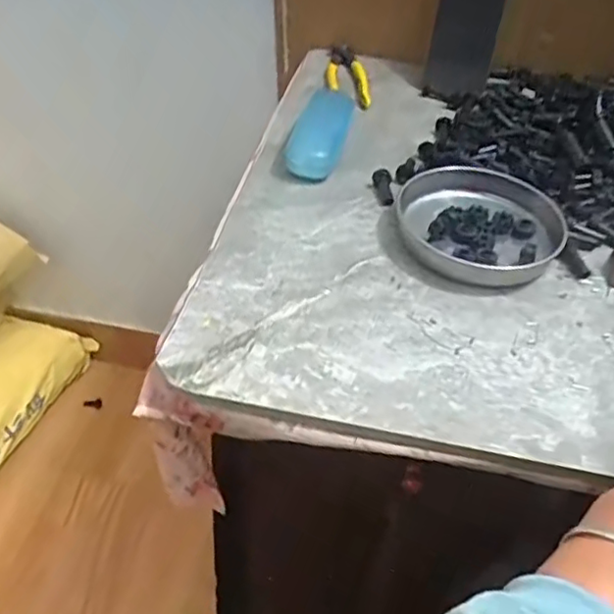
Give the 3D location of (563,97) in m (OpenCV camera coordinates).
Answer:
(0.312, -0.255, 0.764)

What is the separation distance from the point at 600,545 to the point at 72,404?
126.9 centimetres

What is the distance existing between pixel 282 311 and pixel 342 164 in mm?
214

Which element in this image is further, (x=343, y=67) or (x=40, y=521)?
(x=40, y=521)

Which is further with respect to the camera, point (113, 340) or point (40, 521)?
point (113, 340)

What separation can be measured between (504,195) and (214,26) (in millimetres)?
688

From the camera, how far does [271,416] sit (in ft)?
1.328

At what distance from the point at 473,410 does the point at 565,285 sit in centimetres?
17.2

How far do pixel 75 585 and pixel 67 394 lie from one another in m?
0.437

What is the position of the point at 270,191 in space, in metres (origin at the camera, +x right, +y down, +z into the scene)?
(-0.035, -0.108, 0.590)

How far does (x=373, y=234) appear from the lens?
0.550m

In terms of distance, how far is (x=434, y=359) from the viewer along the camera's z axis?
446mm

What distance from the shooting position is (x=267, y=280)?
0.498 meters

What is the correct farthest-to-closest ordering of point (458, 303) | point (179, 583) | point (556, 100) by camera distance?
point (179, 583), point (556, 100), point (458, 303)

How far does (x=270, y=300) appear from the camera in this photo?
18.89 inches

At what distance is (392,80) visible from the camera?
0.841m

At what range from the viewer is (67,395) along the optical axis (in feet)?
4.578

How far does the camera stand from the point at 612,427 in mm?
414

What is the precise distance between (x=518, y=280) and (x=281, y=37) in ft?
1.986

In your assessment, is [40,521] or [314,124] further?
[40,521]

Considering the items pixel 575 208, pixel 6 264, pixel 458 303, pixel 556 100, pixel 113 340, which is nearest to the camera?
pixel 458 303

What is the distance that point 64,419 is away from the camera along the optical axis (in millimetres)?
1368

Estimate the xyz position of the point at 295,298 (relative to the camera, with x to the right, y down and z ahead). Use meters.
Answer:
(-0.009, -0.006, 0.485)
